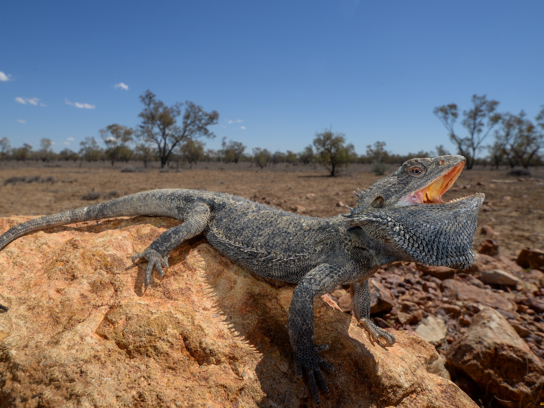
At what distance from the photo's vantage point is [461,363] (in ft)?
8.36

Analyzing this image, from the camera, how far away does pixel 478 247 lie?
5.78m

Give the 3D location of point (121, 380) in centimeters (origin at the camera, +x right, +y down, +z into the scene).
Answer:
(-88, 103, 158)

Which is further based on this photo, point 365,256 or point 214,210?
point 214,210

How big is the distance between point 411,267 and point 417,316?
61.6 inches

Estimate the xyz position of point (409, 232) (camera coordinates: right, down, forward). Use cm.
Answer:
(90, 19, 190)

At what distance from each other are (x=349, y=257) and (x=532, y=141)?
47370mm

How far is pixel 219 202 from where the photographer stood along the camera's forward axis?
10.3 feet

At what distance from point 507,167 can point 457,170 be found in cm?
5163

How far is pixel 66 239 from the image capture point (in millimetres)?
2881

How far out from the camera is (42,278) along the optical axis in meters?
2.28

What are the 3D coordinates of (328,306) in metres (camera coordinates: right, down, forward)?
(0.50, 0.91, 2.50)

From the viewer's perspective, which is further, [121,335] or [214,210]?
[214,210]

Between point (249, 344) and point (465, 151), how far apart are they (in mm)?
45170

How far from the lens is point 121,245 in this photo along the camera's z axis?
2741 mm

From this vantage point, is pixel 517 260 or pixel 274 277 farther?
pixel 517 260

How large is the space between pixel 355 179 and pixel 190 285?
1938 centimetres

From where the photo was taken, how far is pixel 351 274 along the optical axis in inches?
87.0

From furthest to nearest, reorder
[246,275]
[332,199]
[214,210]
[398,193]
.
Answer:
1. [332,199]
2. [214,210]
3. [246,275]
4. [398,193]

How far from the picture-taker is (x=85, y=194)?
407 inches

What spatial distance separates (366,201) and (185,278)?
166 centimetres

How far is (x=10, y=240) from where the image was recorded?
258 cm

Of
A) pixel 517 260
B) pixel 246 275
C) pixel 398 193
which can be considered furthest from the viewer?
pixel 517 260
